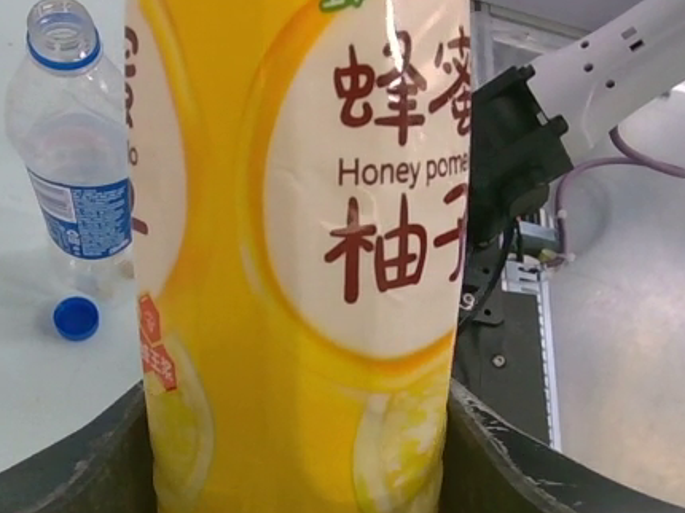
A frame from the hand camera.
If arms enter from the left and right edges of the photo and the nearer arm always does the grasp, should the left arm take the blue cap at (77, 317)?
yes
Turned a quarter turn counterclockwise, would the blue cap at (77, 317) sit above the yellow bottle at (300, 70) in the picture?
no
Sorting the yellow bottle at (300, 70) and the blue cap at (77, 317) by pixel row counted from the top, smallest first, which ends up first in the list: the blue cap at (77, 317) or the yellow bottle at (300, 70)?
the yellow bottle
